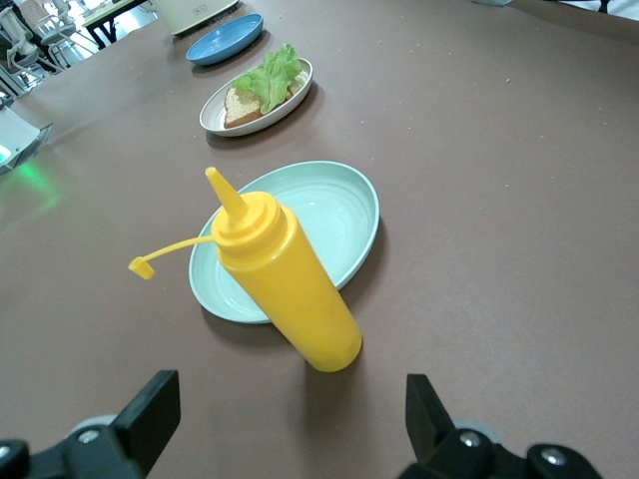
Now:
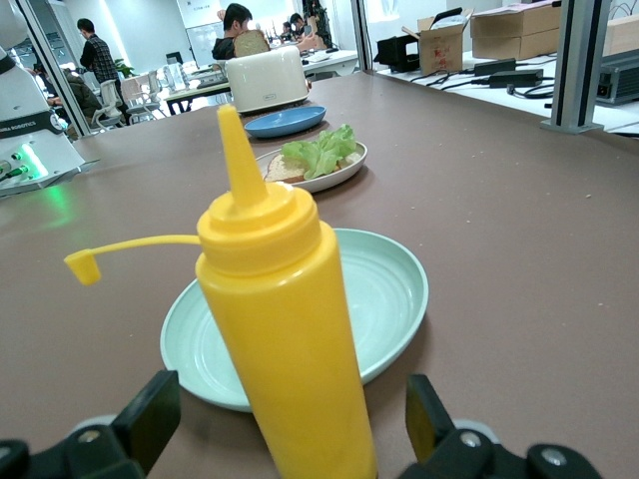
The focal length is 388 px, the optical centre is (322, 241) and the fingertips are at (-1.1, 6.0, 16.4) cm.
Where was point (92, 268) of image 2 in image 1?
[148, 269]
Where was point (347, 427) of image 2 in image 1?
[333, 321]
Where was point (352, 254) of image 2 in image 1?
[319, 182]
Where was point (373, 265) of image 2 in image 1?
[337, 188]
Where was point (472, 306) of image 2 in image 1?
[415, 206]
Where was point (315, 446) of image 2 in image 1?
[315, 335]
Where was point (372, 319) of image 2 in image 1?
[343, 234]
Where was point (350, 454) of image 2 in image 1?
[339, 335]
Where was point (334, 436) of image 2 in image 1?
[326, 328]
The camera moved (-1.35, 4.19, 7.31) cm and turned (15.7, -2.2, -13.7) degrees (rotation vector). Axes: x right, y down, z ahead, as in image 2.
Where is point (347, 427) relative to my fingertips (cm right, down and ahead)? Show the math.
Match in image 1: (333, 321)
Lens distortion: small
With the camera's turn undone = (333, 321) rotated by (-15.7, 2.2, 13.7) degrees = (315, 443)
Shift in x = 315 − 347 = -32 px
Pixels from centre = 315 − 322 = -7 px
Depth = (focal length × move right − pixels from centre × move ahead) ÷ shift = (388 × (-1.35) − (-7) × 7.31) ÷ (-32) = (-523.8 − (-51.17)) ÷ (-32) = -472.63 ÷ (-32) = 14.8 cm
Right of the camera = (x − centre x) × depth ÷ focal length = (347 − 322) × 14.8 ÷ 388 = 1.0 cm
Down from the camera = (y − centre y) × depth ÷ focal length = (427 − 241) × 14.8 ÷ 388 = 7.1 cm
Offset = (right, down, depth) − fingertips = (1.0, 7.1, 14.8) − (-1.1, 6.0, 16.4) = (2.1, 1.1, -1.6) cm
Would closing now pinch that exact spot? maybe
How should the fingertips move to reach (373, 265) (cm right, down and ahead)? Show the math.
Match in image 1: (337, 188)
Lens distortion: small
With the camera's turn undone = (337, 188) rotated by (-15.7, 2.2, 13.7) degrees = (351, 301)
Shift in y = 301 − 265 = 36 px
Pixels from centre = 301 − 241 = 60 px
Depth = (focal length × move down − pixels from centre × move ahead) ÷ shift = (388 × 4.19 − 60 × 7.31) ÷ 36 = (1625.72 − 438.6) ÷ 36 = 1187.12 ÷ 36 = 33.0 cm
Right of the camera = (x − centre x) × depth ÷ focal length = (373 − 322) × 33.0 ÷ 388 = 4.3 cm
Down from the camera = (y − centre y) × depth ÷ focal length = (265 − 241) × 33.0 ÷ 388 = 2.0 cm
Offset = (right, down, depth) − fingertips = (4.3, 2.0, 33.0) − (-1.1, 6.0, 16.4) = (5.4, -4.0, 16.6) cm
Would closing now pinch that exact spot? no
